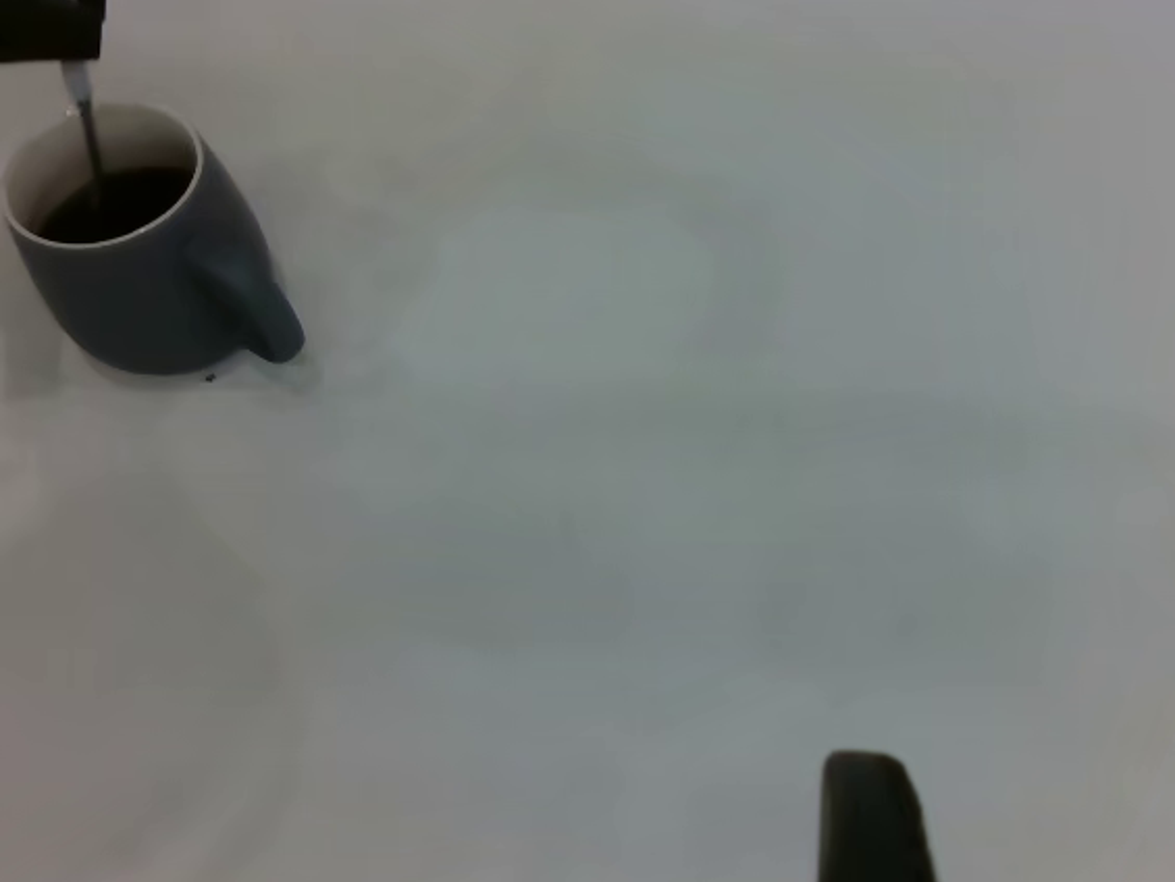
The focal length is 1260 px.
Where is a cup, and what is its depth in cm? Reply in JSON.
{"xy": [136, 275], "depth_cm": 52.3}
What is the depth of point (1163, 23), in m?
0.685
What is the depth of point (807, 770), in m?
0.483
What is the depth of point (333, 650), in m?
0.510
